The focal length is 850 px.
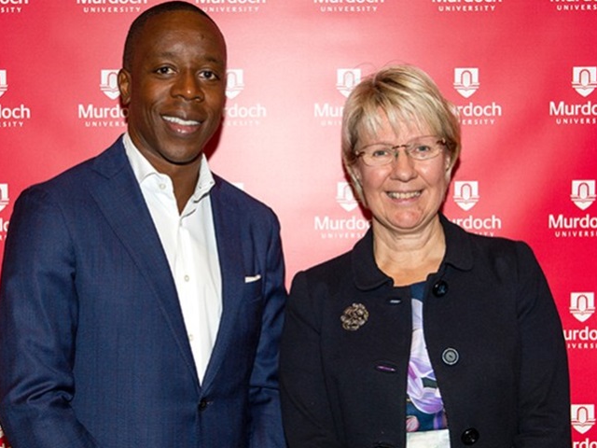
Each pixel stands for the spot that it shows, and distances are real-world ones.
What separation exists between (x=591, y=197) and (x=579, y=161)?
140 mm

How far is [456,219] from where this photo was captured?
124 inches

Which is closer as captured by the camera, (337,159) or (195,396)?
(195,396)

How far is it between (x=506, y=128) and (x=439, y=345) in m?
1.26

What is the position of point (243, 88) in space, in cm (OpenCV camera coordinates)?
(-20, -49, 309)

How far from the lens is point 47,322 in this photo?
79.1 inches

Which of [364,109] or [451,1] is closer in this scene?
[364,109]

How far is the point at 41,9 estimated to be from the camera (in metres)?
3.06

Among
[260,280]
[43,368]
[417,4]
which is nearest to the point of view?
[43,368]

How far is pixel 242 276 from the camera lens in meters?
2.32

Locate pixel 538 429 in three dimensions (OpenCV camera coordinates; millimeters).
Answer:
(597, 512, 2115)

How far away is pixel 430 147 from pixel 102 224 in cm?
86

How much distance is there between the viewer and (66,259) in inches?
81.1

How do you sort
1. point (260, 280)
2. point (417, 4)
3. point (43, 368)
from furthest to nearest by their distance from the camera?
point (417, 4)
point (260, 280)
point (43, 368)

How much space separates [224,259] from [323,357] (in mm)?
381

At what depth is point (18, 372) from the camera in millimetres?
1994

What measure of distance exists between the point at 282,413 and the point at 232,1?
1.54m

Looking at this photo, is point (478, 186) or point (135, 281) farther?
point (478, 186)

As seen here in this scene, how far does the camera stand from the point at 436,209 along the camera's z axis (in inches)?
87.6

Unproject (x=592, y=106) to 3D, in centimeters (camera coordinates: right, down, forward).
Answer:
(107, -42, 308)

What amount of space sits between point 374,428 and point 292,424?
0.80 feet

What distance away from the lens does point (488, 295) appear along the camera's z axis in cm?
217

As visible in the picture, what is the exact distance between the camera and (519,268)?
222 cm
